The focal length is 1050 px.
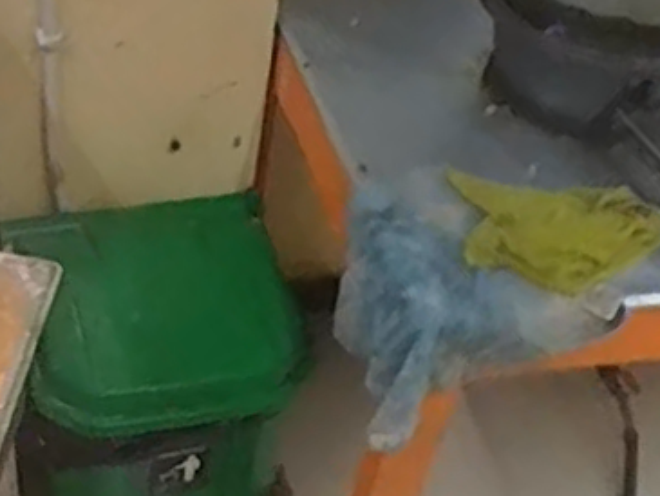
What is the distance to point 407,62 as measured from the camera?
1554mm

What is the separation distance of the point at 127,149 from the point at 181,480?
1.664 ft

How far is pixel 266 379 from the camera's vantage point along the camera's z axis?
4.626 feet

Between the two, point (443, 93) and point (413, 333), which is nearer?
point (413, 333)

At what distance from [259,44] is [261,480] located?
66.0 centimetres

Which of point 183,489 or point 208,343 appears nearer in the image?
point 208,343

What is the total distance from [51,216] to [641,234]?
866 mm

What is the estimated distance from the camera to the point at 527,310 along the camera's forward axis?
1.135 m

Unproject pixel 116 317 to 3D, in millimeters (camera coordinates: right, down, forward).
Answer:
(-297, 97, 1435)

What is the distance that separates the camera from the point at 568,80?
4.529 feet

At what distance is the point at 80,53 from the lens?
1446 millimetres

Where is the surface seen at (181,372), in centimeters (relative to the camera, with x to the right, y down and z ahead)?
(-20.0, 16.7, 140.1)

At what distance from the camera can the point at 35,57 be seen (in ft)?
4.674

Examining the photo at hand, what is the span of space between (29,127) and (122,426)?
0.458 metres

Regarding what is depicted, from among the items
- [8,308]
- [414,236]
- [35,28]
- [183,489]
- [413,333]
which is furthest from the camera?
[183,489]

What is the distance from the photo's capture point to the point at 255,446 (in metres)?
1.555

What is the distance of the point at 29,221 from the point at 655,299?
915mm

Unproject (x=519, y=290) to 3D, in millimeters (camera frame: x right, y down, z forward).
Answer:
(191, 44, 1125)

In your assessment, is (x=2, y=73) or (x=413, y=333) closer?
(x=413, y=333)

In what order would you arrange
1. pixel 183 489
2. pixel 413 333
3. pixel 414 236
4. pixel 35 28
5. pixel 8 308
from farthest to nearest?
pixel 183 489, pixel 35 28, pixel 414 236, pixel 413 333, pixel 8 308

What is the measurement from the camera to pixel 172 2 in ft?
4.710

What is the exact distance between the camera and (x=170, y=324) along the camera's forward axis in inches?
56.41

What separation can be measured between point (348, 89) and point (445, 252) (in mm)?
426
